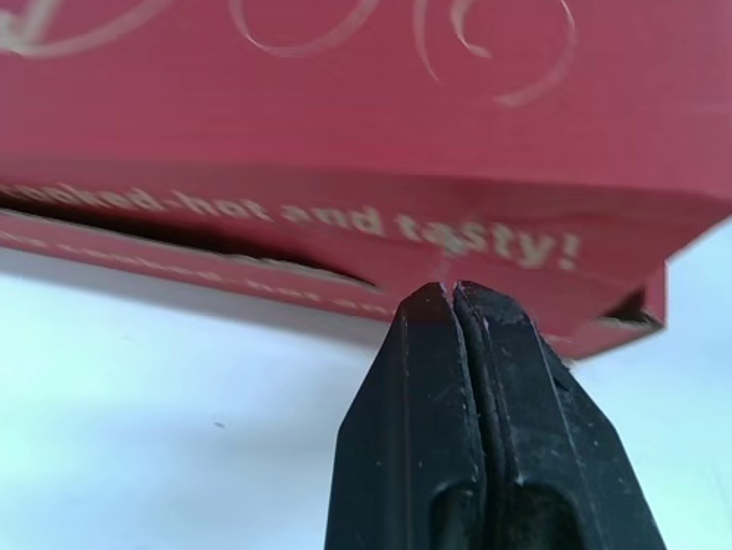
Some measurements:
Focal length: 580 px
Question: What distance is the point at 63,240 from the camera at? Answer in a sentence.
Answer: I'd estimate 157 millimetres.

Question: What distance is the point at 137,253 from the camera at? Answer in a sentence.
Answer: I'd estimate 156 millimetres.

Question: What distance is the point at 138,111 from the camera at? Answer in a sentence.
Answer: I'd estimate 113 millimetres.

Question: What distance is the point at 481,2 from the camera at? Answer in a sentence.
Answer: I'd estimate 107 millimetres.

